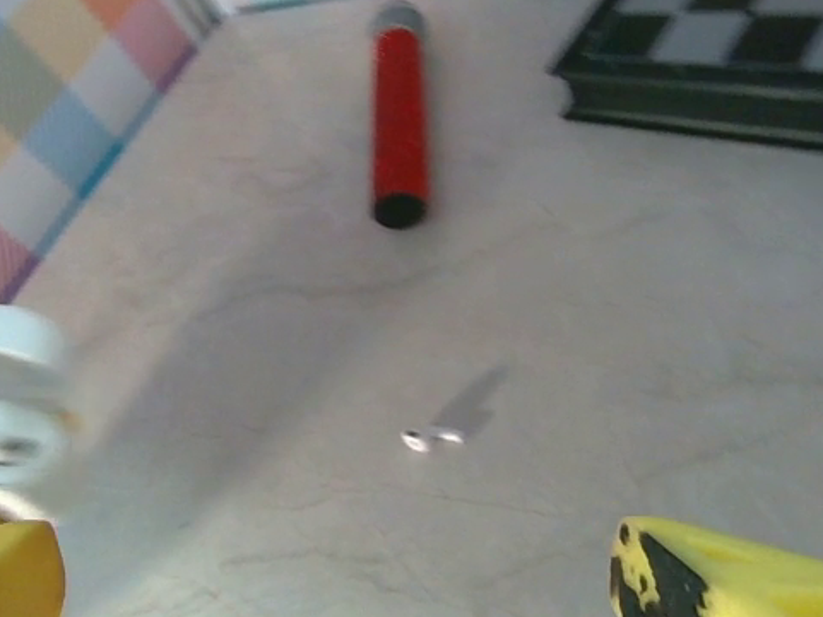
How broad is the red cylinder at pixel column 401, row 129?
[1] 116 millimetres [2] 198 millimetres [3] 68 millimetres [4] 39 millimetres
[4] 39 millimetres
